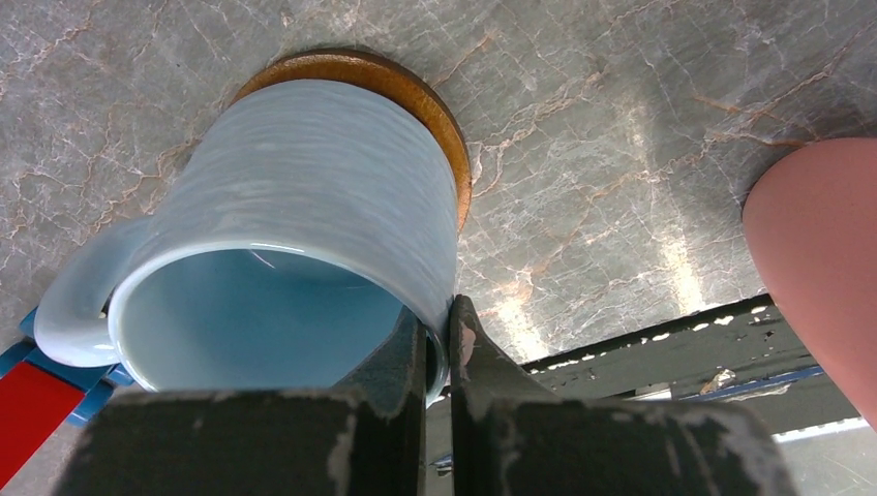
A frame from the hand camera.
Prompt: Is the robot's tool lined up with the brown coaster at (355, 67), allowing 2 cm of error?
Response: No.

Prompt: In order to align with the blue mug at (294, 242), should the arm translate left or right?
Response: left

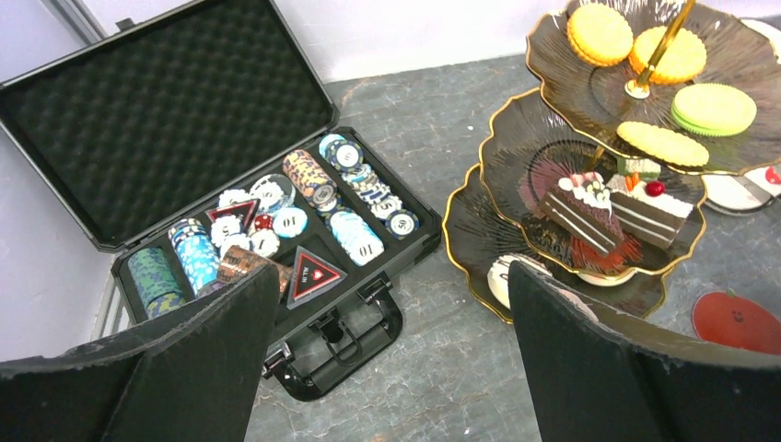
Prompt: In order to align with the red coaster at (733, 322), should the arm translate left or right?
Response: right

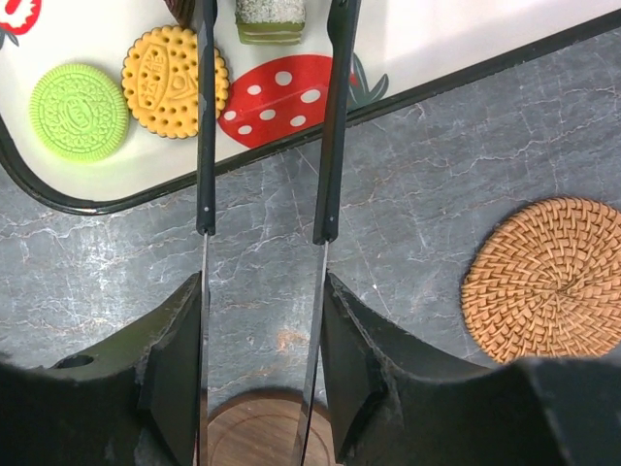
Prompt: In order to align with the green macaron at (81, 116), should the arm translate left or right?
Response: left

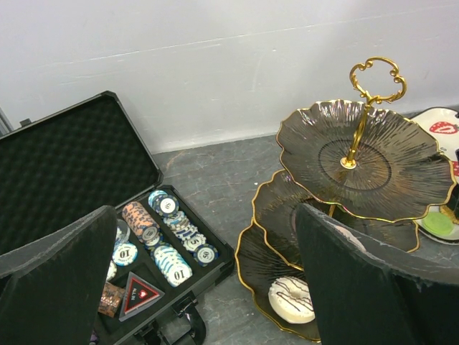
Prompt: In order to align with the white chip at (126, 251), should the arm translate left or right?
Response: left

